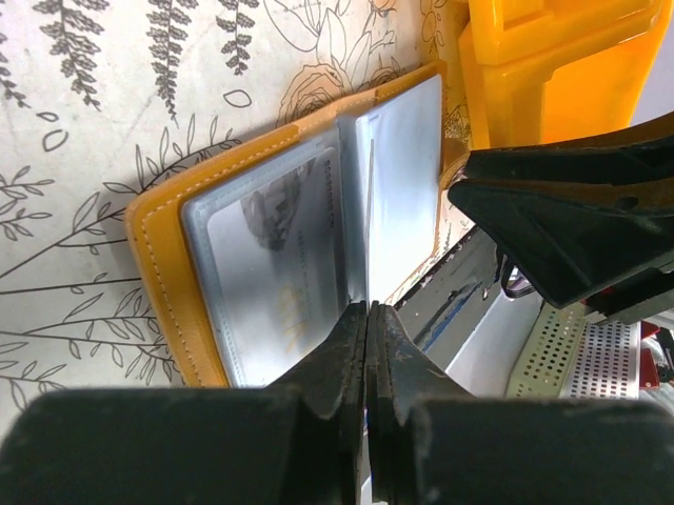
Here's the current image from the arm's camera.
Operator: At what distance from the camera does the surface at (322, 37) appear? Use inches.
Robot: 5.5
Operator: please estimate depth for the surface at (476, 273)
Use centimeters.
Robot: 36.5
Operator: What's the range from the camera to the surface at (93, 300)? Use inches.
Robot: 4.2
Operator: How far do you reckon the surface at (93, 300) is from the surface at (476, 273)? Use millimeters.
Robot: 309
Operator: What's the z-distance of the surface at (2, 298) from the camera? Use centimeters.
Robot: 9.2
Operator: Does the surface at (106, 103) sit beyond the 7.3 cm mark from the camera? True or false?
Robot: true
